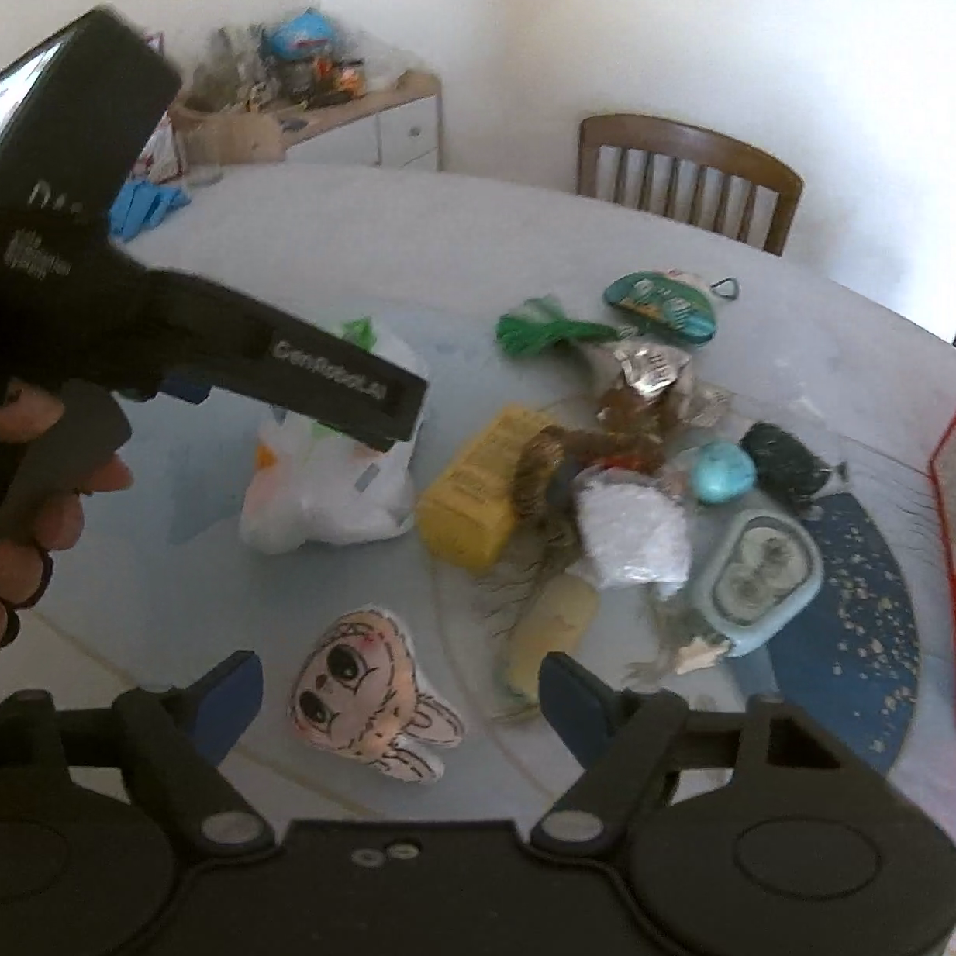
Prompt: how wide would u say the flat cartoon-face plush is
Give it in mm. No need to be exact. Number only.
Response: 55

Prompt: How far is the yellow box seen at (479, 495) from the flat cartoon-face plush seen at (371, 716), in mm? No need to be exact. Number only.
Response: 95

Prompt: What is the distance between the camera and the yellow box, in mm? No need to be exact. Number only.
Response: 221

